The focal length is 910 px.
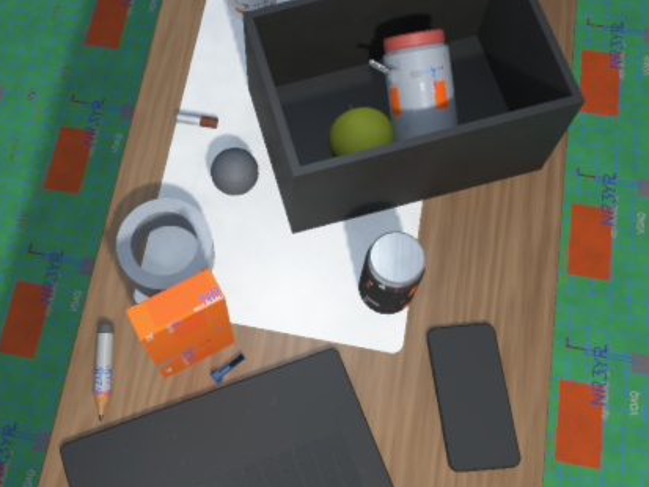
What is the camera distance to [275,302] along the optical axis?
1044mm

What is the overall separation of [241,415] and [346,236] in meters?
0.24

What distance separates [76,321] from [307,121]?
93.5cm

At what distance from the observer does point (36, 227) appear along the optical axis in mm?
1913

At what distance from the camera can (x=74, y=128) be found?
199.3cm

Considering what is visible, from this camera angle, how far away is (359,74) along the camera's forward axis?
1.14 m

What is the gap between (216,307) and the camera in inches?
33.97

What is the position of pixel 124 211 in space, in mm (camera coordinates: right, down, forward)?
(-237, -38, 1073)

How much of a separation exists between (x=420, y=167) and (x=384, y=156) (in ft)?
0.23

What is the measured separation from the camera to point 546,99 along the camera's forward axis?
1018 millimetres

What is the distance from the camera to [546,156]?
1.07 metres

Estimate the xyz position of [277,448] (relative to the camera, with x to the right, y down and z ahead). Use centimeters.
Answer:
(-5.1, 21.7, 98.0)

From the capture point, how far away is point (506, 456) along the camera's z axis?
3.261 ft

